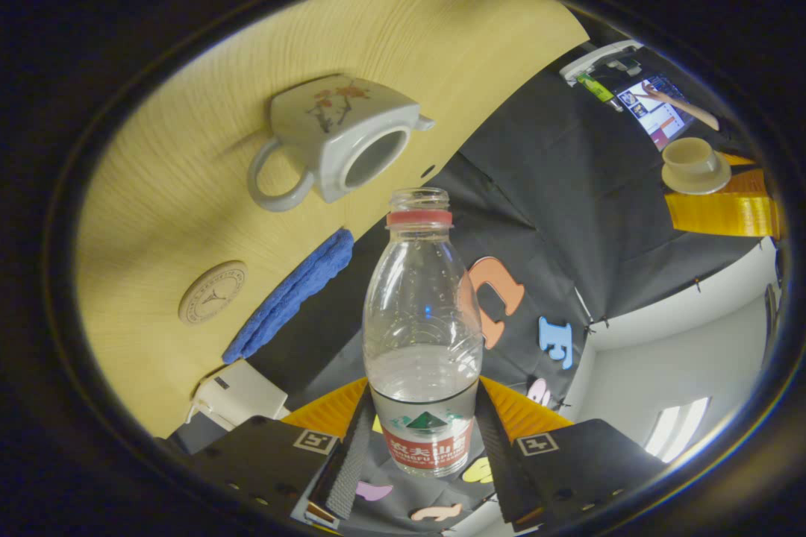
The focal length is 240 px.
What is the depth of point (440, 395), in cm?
9.7
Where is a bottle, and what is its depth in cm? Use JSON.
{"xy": [422, 340], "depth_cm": 9.7}
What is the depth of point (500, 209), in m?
1.079
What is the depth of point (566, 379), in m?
1.111
